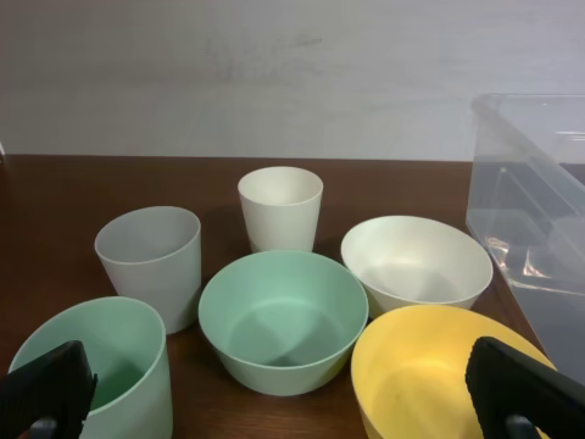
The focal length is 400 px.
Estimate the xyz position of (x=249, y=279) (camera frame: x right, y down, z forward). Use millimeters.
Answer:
(-36, 49, 323)

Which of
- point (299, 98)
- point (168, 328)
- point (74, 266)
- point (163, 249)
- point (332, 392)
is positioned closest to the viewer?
point (332, 392)

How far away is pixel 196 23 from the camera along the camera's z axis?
54.4cm

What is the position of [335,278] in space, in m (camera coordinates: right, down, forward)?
(0.034, 0.046, 0.311)

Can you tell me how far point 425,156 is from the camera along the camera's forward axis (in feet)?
1.999

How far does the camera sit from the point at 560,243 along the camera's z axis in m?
0.258

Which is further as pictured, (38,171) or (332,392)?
(38,171)

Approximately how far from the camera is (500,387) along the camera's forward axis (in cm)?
8.3

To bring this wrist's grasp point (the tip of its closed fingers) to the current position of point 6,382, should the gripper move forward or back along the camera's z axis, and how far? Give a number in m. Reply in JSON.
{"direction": "back", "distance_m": 0.025}

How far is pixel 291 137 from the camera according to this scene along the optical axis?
24.15 inches

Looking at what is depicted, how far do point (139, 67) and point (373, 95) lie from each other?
34.7 cm

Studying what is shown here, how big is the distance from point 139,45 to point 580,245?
22.72 inches

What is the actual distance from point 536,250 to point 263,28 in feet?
1.435

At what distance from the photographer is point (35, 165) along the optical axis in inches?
24.57

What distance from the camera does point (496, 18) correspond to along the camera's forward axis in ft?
1.683

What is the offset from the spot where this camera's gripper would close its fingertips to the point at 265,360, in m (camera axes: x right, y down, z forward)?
(-0.017, 0.069, 0.193)

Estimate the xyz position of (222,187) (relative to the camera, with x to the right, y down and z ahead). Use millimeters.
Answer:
(-97, -44, 545)

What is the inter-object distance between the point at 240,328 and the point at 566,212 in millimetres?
238

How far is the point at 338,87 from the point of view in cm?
57.1

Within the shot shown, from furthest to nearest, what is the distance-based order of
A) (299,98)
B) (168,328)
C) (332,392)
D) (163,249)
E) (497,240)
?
1. (299,98)
2. (497,240)
3. (163,249)
4. (168,328)
5. (332,392)

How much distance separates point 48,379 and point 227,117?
1.852 ft

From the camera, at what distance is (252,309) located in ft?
1.078

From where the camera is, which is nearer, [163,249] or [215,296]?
[215,296]

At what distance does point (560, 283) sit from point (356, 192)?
0.291m

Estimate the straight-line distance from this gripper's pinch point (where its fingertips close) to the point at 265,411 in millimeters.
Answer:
190

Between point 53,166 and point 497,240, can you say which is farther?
point 53,166

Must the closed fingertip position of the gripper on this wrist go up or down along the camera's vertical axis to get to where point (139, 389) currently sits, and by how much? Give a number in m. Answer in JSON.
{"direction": "down", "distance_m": 0.045}
